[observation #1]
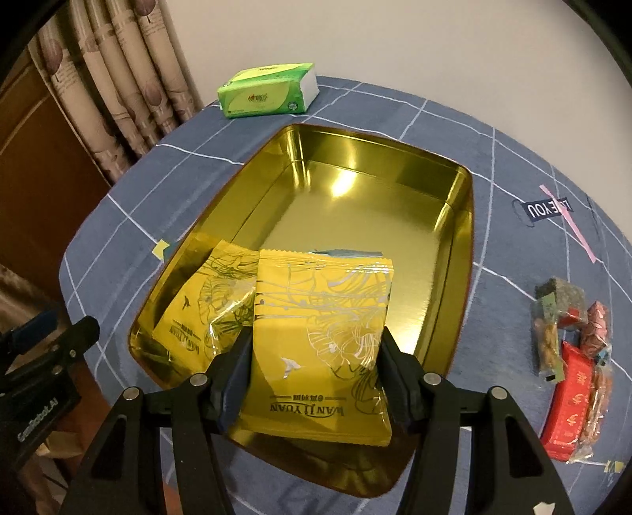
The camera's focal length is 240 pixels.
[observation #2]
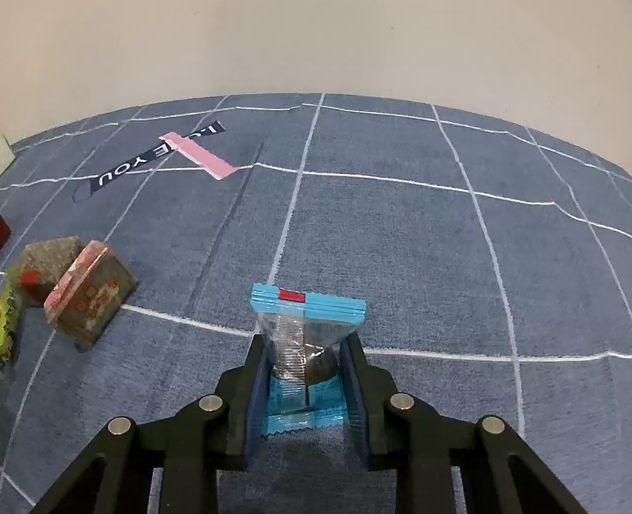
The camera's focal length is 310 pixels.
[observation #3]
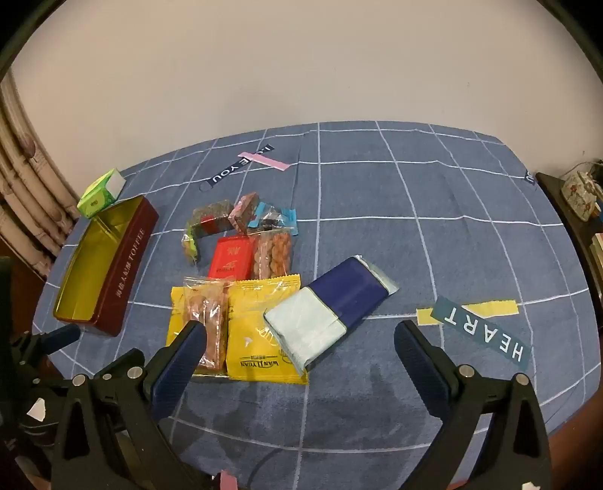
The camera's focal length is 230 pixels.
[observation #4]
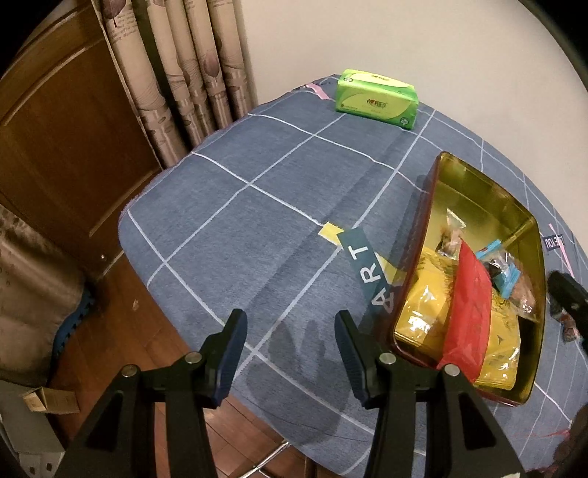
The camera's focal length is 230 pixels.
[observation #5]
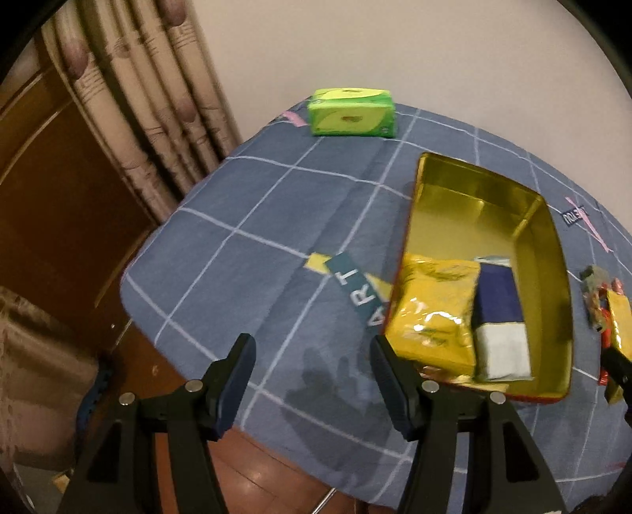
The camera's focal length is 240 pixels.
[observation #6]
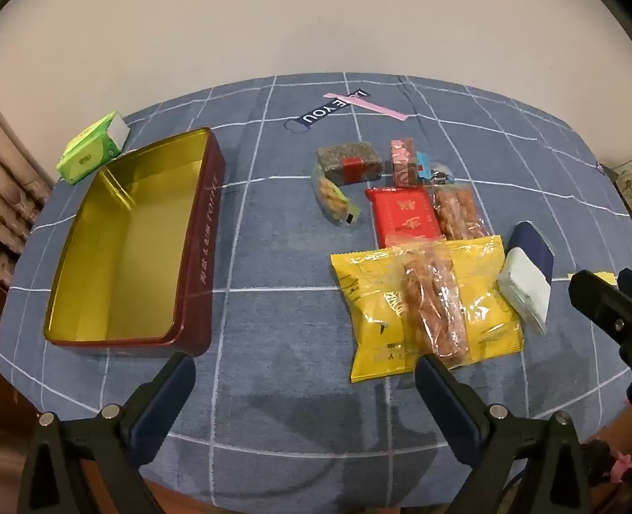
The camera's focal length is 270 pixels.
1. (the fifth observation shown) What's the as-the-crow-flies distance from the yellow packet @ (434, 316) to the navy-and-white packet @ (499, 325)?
7.6 centimetres
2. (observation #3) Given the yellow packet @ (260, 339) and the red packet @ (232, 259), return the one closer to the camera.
The yellow packet
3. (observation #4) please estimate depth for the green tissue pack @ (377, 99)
27.6 centimetres
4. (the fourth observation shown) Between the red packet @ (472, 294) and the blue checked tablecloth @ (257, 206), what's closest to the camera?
The red packet
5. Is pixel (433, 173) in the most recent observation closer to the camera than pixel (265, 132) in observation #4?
Yep
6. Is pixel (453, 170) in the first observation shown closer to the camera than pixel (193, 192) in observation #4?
Yep
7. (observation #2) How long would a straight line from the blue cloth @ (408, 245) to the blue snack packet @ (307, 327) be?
8.7 centimetres
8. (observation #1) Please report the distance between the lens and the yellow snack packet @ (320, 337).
10.4 centimetres
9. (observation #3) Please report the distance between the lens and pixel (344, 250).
26.0 centimetres
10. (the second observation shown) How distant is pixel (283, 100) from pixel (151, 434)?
34.0 centimetres
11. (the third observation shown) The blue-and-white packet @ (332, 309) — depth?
19.3 centimetres
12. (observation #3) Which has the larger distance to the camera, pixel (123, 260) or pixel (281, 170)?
Pixel (281, 170)
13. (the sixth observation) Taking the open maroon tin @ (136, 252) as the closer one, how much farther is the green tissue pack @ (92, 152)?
7.6 centimetres
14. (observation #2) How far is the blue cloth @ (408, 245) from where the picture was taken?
17.0 centimetres
